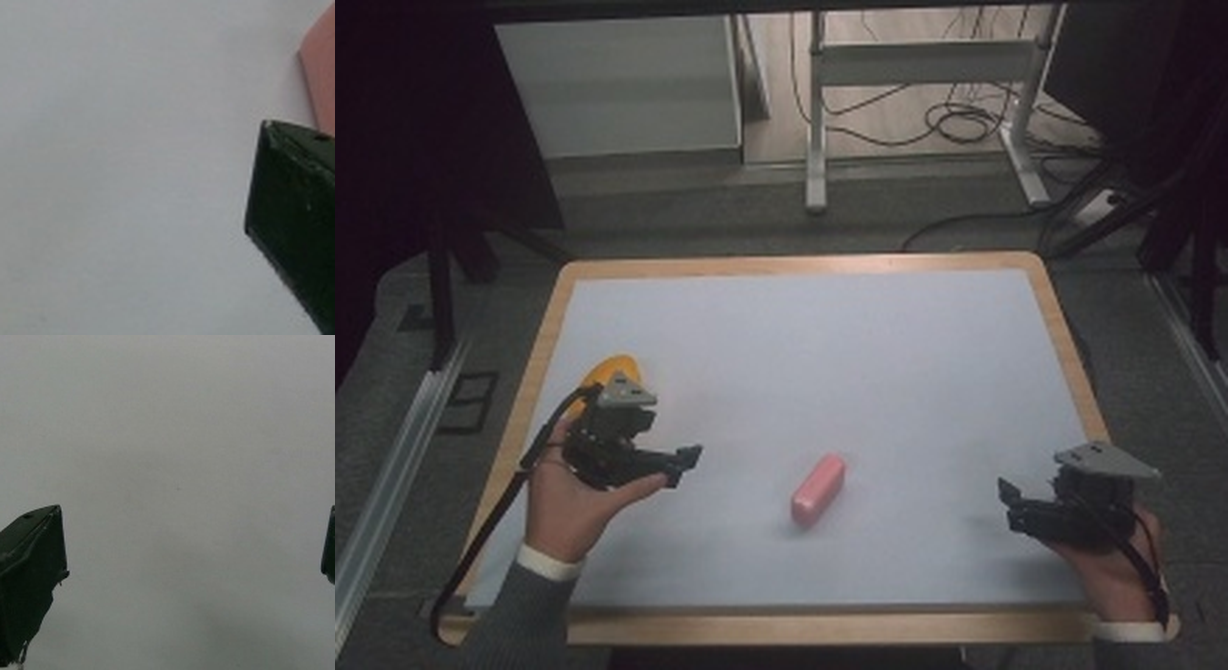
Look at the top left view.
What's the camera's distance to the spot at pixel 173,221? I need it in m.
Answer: approximately 0.226 m
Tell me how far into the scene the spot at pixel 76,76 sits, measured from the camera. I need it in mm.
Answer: approximately 240 mm
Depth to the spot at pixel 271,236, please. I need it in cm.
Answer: approximately 10.9 cm
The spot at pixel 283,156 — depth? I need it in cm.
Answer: approximately 10.4 cm
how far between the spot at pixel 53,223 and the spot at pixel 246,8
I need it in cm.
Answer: approximately 14.3 cm
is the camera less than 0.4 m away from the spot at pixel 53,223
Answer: yes
